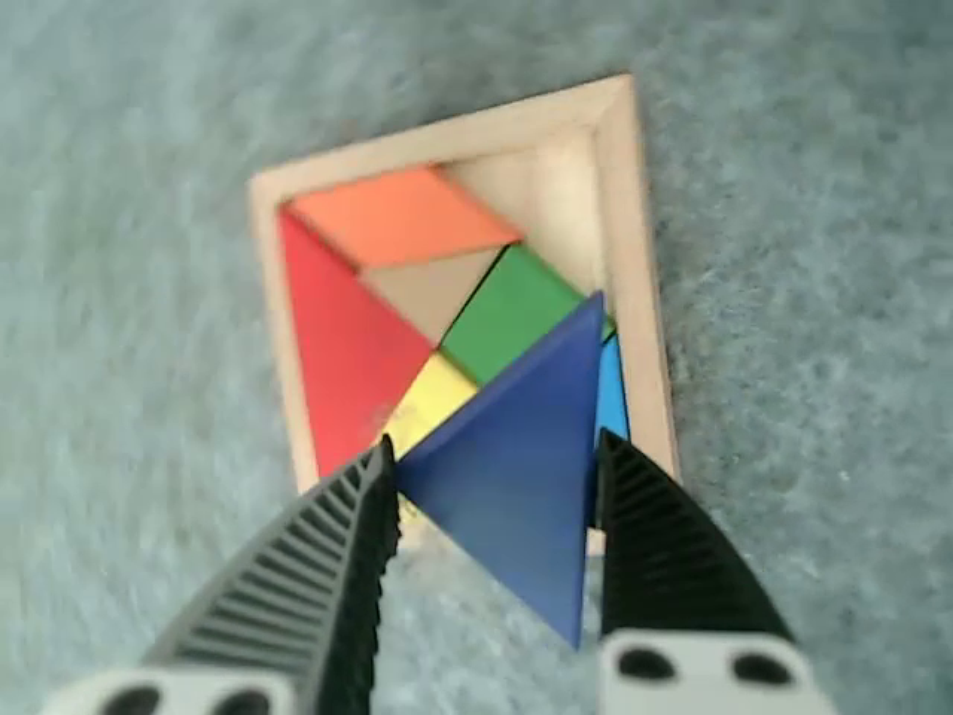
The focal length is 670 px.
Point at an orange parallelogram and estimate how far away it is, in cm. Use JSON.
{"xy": [404, 216], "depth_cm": 18.9}
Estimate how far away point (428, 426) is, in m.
0.199
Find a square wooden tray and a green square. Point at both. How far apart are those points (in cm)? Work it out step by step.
Square wooden tray: at (651, 285), depth ≈ 16.8 cm
Green square: at (514, 312), depth ≈ 18.2 cm
Difference across the image ≈ 3.4 cm
Depth difference = 18.2 - 16.8 = 1.4 cm
Straight-line distance = sqrt(difference across the image^2 + depth difference^2) = sqrt(3.4^2 + 1.4^2) = 3.7 cm
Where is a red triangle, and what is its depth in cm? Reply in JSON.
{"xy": [344, 374], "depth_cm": 20.7}
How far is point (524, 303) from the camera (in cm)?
18.0
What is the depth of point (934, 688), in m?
0.166
